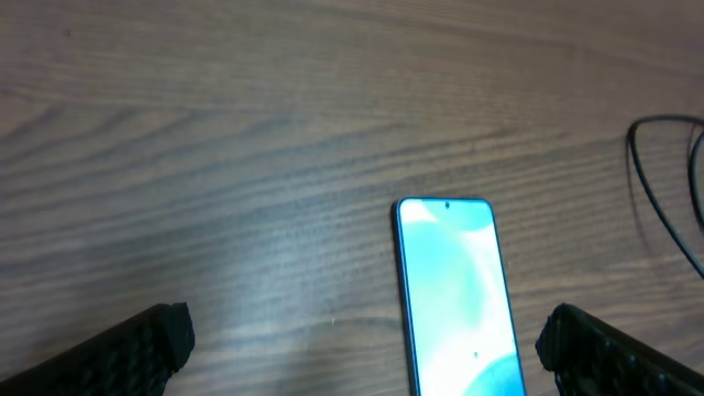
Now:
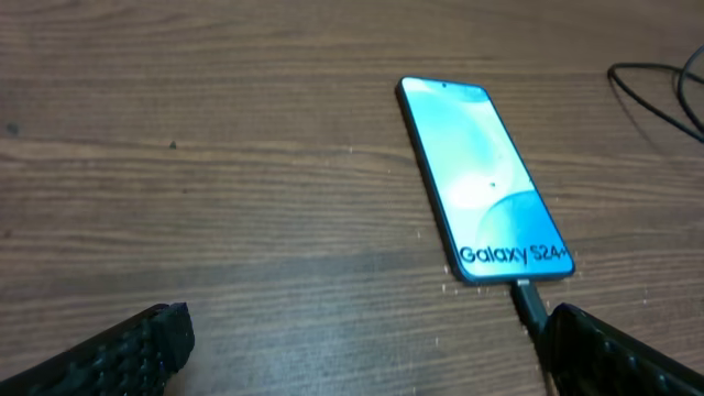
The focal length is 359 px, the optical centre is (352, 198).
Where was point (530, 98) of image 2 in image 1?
[537, 194]
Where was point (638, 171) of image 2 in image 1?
[622, 286]
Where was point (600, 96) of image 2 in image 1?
[610, 176]
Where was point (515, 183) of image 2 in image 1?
[498, 348]
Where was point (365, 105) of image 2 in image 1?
[354, 242]
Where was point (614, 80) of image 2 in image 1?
[630, 148]
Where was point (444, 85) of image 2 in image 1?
[448, 204]
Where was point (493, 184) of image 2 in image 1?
[476, 353]
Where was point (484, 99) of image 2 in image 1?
[488, 221]
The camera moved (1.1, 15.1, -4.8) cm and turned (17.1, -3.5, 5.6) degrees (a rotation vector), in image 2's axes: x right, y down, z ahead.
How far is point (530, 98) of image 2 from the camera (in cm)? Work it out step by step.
Same point in image 1: (537, 194)
Lens distortion: small
Corrected for the turn = (537, 194) rotated by (-17.1, 3.5, -5.6) degrees = (577, 285)
Shift in y = 285 - 98 = 187 px
Pixels from centre = 285 - 198 = 87 px
Depth = (focal length × move down - pixels from centre × move ahead) / shift = (359 × 15.1 - 87 × (-4.8)) / 187 = (5420.9 - (-417.6)) / 187 = 5838.5 / 187 = 31.2 cm
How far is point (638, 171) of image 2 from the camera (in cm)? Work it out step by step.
Same point in image 1: (622, 286)
Lens distortion: small
Corrected for the turn = (622, 286) rotated by (-17.1, 3.5, -5.6) degrees = (709, 386)
Shift in y = 386 - 171 = 215 px
Pixels from centre = 386 - 198 = 188 px
Depth = (focal length × move down - pixels from centre × move ahead) / shift = (359 × 15.1 - 188 × (-4.8)) / 215 = (5420.9 - (-902.4)) / 215 = 6323.3 / 215 = 29.4 cm
